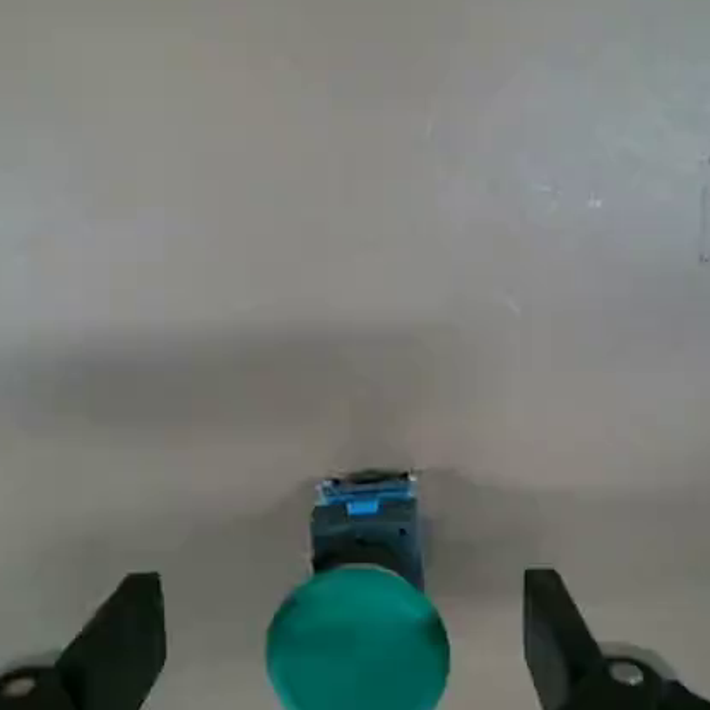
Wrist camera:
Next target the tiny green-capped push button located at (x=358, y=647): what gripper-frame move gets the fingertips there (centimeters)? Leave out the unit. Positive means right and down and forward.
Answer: [0.3, 0.3, -2.4]
